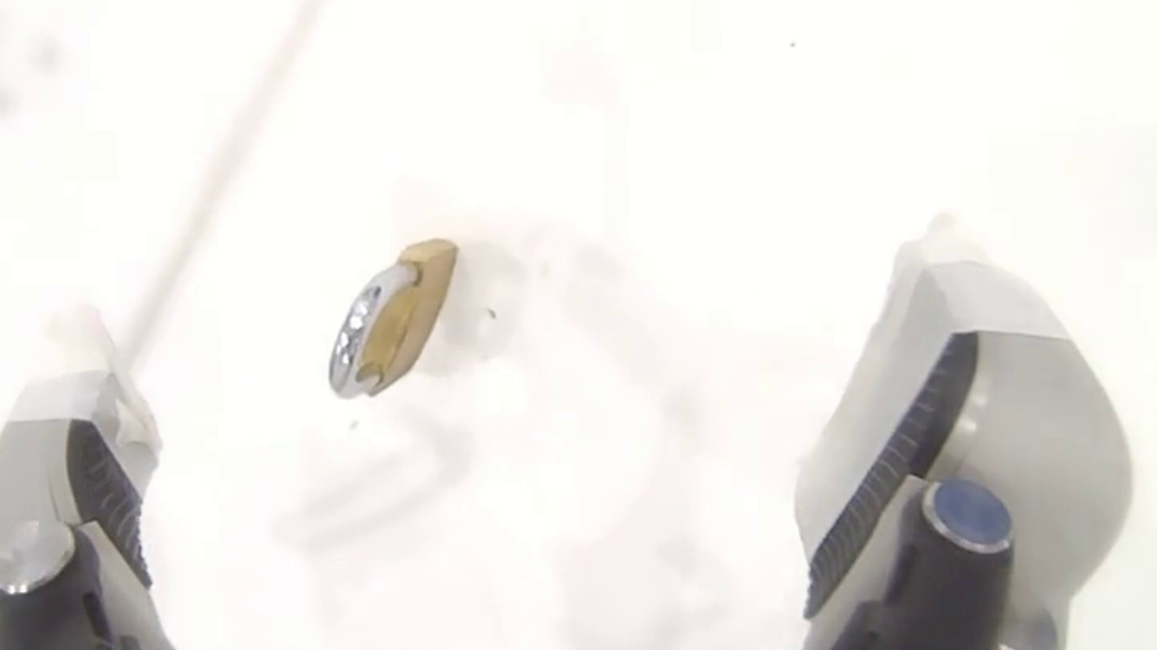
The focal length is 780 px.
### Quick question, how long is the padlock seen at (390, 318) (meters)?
0.052m

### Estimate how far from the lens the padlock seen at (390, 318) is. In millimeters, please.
220mm

